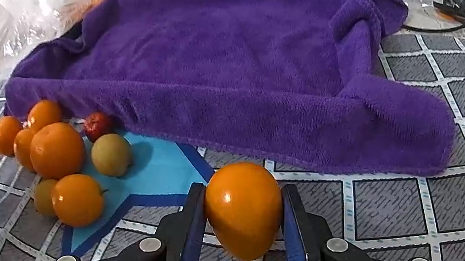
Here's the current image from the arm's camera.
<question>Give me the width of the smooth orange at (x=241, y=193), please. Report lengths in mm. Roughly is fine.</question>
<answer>~29 millimetres</answer>
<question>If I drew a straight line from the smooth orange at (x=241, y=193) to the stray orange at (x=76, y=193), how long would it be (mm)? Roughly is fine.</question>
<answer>~98 millimetres</answer>
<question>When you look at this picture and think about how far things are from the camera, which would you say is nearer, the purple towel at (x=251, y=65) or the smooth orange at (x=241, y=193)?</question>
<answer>The smooth orange</answer>
